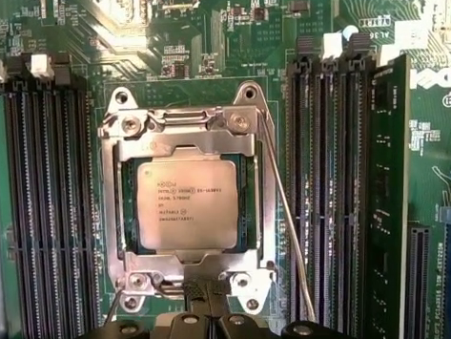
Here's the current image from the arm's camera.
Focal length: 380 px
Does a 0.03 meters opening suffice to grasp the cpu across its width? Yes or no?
No.
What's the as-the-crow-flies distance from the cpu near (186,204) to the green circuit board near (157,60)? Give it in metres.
0.065
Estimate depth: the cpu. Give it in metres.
0.163
